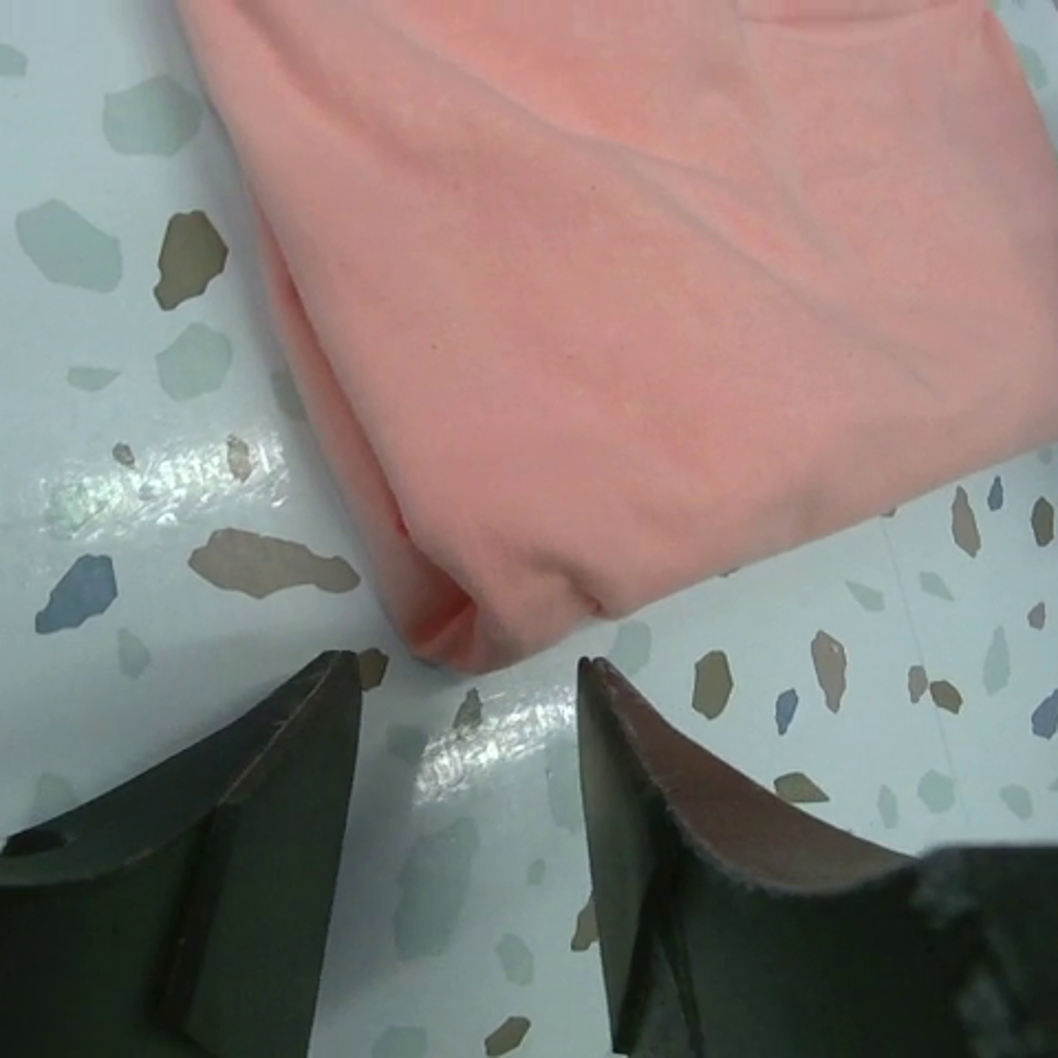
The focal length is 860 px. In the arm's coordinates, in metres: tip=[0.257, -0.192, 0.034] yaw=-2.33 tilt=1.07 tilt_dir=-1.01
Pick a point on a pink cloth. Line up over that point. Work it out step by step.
Pink cloth: pixel (655, 287)
Going straight down, the gripper lands at: (415, 678)
Gap right in the picture ~ 0.038 m
Gap up in the picture ~ 0.078 m
Picture right, in the arm's axes = (cos(yaw), sin(yaw)) = (cos(-2.33), sin(-2.33)) = (-0.688, -0.725)
Picture up, in the arm's axes = (-sin(yaw), cos(yaw)) = (0.725, -0.688)
Move = gap right * picture right + gap up * picture up = 0.038 * (-0.688, -0.725) + 0.078 * (0.725, -0.688) = (0.030, -0.081) m
Goal = tip + move = (0.257, -0.192) + (0.030, -0.081) = (0.287, -0.273) m
Distance to move = sqrt(0.030**2 + (-0.081)**2) = 0.086 m
Lined up before moving (within 0.02 m)? 0.086 >= 0.02, so no
